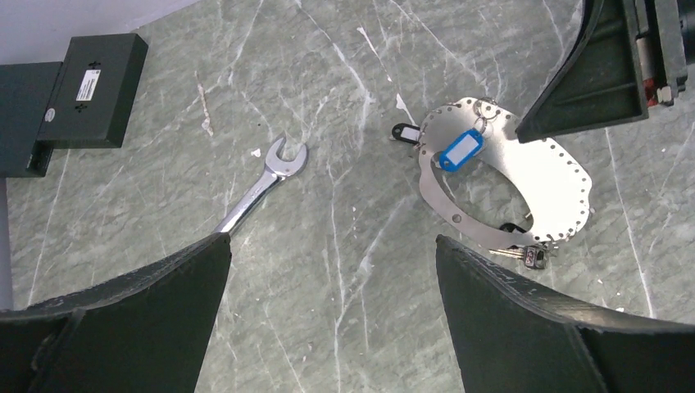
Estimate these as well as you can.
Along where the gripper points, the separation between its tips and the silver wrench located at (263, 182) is 18.4 cm.
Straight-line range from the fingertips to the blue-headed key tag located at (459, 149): 24.6 cm.
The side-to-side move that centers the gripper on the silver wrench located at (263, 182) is 8.9 cm left.
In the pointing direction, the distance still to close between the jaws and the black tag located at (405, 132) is 22.6 cm.
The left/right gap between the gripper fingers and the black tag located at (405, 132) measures 6.9 cm right.
